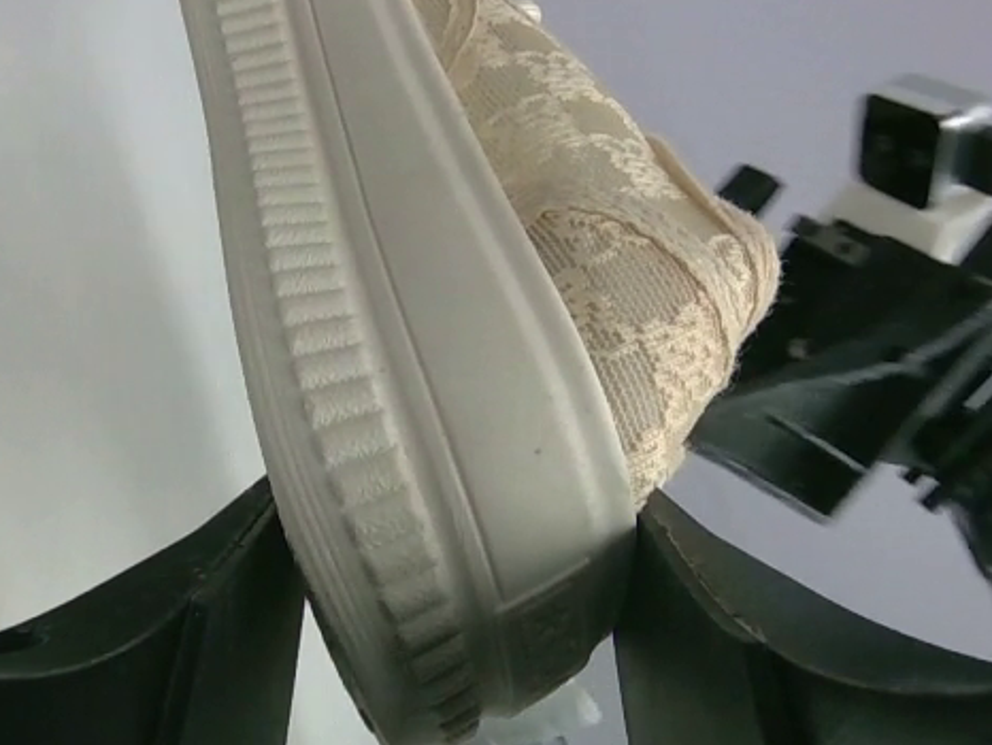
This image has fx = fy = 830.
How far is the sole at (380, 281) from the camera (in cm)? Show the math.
Physical span ≈ 3.9 cm
Endpoints: (237, 333), (521, 230)
Span in pixels = √((521 - 237)² + (333 - 230)²) = 302 px
Distance = focal length · physical span / span in pixels = 830 · 3.9 / 302 = 10.7 cm
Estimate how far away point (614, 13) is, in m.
0.762
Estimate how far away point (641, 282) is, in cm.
12.3
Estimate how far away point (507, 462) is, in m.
0.101
